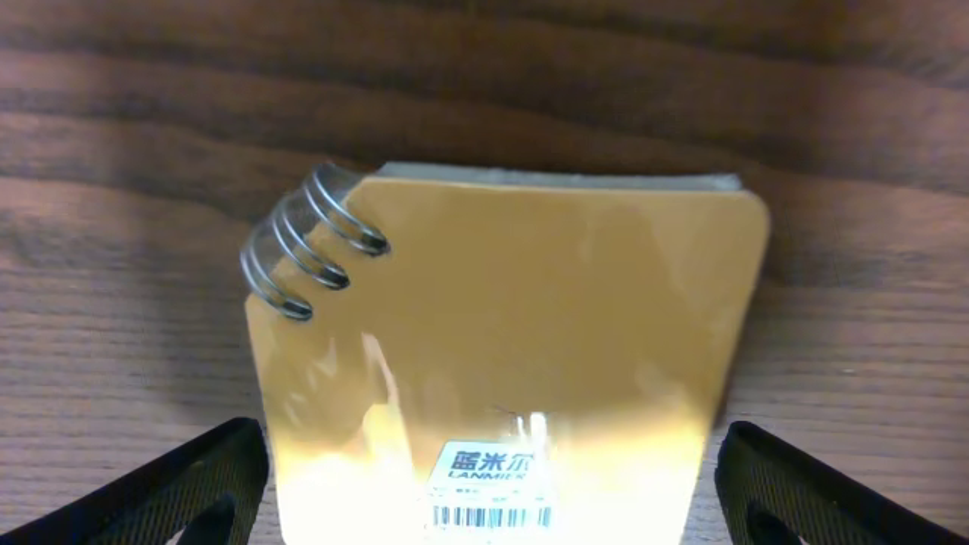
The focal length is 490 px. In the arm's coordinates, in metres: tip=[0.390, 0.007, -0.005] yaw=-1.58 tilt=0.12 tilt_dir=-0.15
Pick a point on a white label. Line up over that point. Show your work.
White label: at (489, 485)
Spot straight below the gripper: (483, 446)
Error right in the picture ~ 0.001 m
Error up in the picture ~ -0.001 m
Picture right, in the arm's axes = (cos(yaw), sin(yaw)) = (cos(-1.58), sin(-1.58)) = (-0.009, -1.000)
Picture up, in the arm's axes = (-sin(yaw), cos(yaw)) = (1.000, -0.009)
Move = error right * picture right + error up * picture up = 0.001 * (-0.009, -1.000) + (-0.001) * (1.000, -0.009) = (-0.001, -0.001) m
New position = tip + move = (0.390, 0.007) + (-0.001, -0.001) = (0.389, 0.006) m
Length of the move = sqrt((-0.001)**2 + (-0.001)**2) = 0.001 m
Lined up already (within 0.02 m)? 0.001 < 0.02, so yes
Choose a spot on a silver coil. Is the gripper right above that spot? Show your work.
Silver coil: at (311, 206)
Spot straight below the gripper: (483, 446)
Error right in the picture ~ -0.027 m
Error up in the picture ~ 0.048 m
Picture right, in the arm's axes = (cos(yaw), sin(yaw)) = (cos(-1.58), sin(-1.58)) = (-0.009, -1.000)
Picture up, in the arm's axes = (-sin(yaw), cos(yaw)) = (1.000, -0.009)
Move = error right * picture right + error up * picture up = -0.027 * (-0.009, -1.000) + 0.048 * (1.000, -0.009) = (0.048, 0.027) m
New position = tip + move = (0.390, 0.007) + (0.048, 0.027) = (0.438, 0.034) m
Length of the move = sqrt(0.048**2 + 0.027**2) = 0.055 m
Lined up (within 0.02 m)? 0.055 >= 0.02, so no
